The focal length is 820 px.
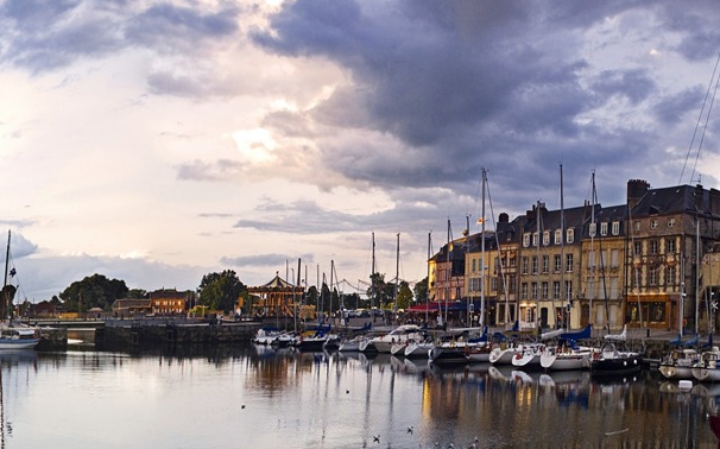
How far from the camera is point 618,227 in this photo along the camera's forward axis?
78.0 metres

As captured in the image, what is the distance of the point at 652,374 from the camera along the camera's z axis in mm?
57480

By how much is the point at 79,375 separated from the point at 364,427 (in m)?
29.0

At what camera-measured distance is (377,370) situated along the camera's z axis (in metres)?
61.5

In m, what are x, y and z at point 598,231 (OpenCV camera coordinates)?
(23.16, 0.63, 80.25)

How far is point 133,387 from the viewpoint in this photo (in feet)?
159

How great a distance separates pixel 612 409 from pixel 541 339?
97.1ft

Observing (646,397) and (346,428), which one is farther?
(646,397)

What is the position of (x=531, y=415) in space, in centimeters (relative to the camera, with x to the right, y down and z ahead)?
(766, 851, 3683)

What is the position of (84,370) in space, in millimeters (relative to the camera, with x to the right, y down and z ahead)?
(-20490, 10842, 60746)

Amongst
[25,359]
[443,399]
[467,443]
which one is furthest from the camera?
[25,359]

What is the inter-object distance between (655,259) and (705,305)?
6.17 metres

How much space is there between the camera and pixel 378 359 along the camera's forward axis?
239 feet

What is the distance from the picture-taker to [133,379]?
176ft

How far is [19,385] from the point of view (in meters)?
49.1

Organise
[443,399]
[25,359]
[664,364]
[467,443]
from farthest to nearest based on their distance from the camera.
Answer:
[25,359], [664,364], [443,399], [467,443]

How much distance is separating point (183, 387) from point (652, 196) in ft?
159

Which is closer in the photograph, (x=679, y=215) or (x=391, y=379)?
(x=391, y=379)

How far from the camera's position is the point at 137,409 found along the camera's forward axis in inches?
1556

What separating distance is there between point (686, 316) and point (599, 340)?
34.1 feet

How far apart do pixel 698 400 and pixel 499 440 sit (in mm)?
18142

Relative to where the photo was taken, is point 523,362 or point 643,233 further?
point 643,233

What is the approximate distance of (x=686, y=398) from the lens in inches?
1745
